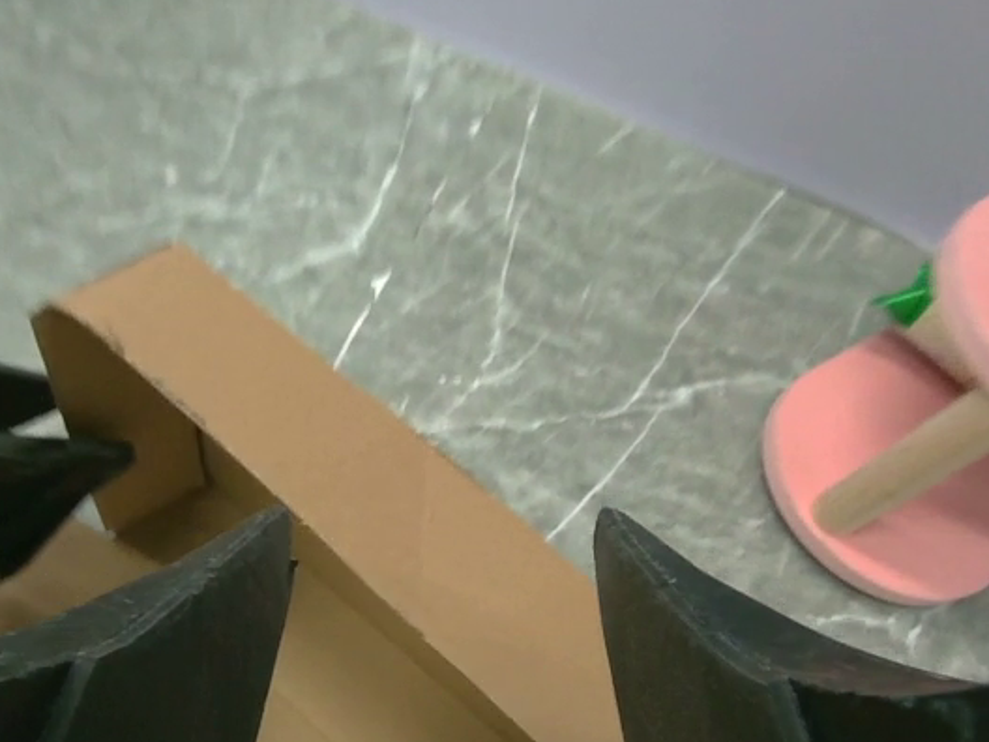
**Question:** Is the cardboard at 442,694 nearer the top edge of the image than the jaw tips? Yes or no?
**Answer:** no

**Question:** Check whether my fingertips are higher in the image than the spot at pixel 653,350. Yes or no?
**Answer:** no

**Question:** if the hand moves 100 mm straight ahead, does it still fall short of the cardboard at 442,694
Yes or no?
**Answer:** no

